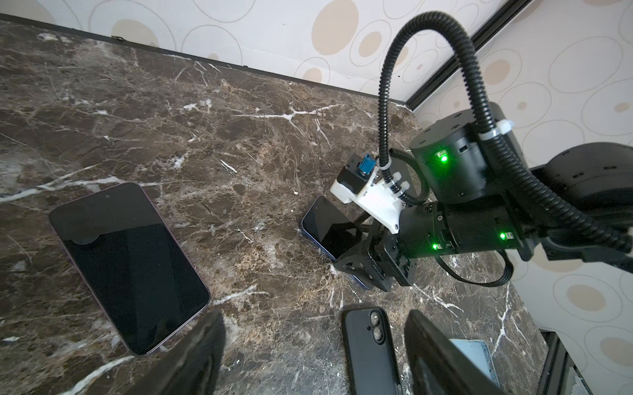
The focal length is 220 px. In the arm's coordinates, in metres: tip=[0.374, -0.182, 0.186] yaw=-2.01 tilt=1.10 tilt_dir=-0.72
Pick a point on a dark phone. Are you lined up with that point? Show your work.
Dark phone: pixel (139, 275)
Going straight down, the gripper lands at: (227, 339)
Offset right in the image ≈ -0.090 m
Offset up in the image ≈ 0.047 m
Image right, in the arm's axes = (cos(yaw), sin(yaw)) = (cos(-2.01), sin(-2.01)) = (-0.425, -0.905)
Image up, in the arm's axes = (-sin(yaw), cos(yaw)) = (0.905, -0.425)
Move = offset right × image right + offset up × image up = -0.090 × (-0.425, -0.905) + 0.047 × (0.905, -0.425) = (0.081, 0.061) m
New position = tip + move = (0.374, -0.182) + (0.081, 0.061) = (0.455, -0.121) m
Length of the move = √(0.081² + 0.061²) = 0.101 m
Lined up (within 0.02 m)? 0.101 ≥ 0.02, so no
